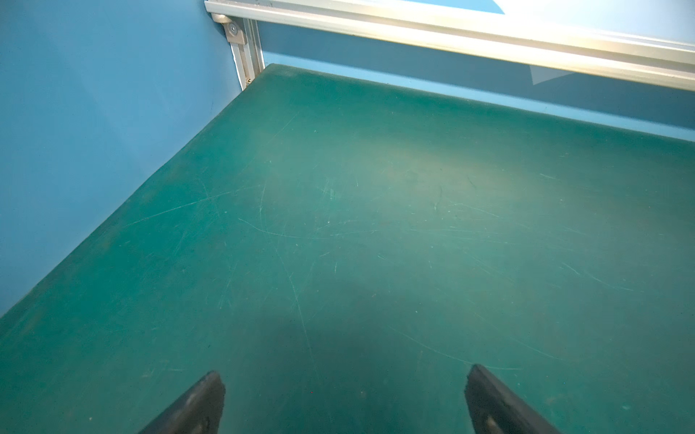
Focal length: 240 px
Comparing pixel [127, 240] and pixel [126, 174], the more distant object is pixel [126, 174].
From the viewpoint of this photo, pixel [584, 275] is 194 mm away.
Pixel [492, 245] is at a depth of 206 mm.
